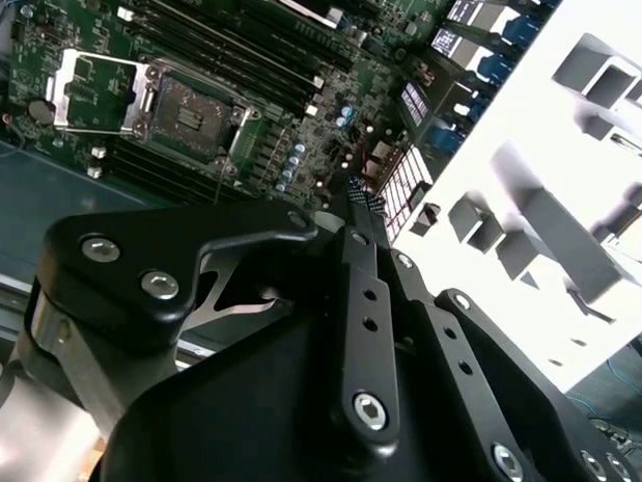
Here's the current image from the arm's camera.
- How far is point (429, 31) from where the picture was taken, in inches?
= 11.8
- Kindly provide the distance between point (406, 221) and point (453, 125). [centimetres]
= 6.0
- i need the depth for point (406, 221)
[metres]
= 0.221
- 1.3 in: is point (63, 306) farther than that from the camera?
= Yes
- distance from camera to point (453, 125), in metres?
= 0.226
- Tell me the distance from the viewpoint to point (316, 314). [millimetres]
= 90
